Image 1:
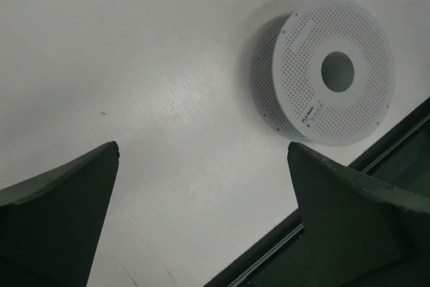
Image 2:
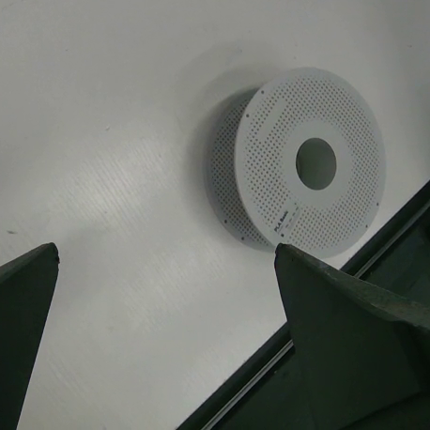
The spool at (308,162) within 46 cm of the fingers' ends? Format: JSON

{"estimate": true}

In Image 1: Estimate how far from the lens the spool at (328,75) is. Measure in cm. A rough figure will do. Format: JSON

{"estimate_cm": 41}

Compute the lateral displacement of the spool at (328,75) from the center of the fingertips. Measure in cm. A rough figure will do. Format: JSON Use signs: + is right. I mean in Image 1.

{"right_cm": 18}

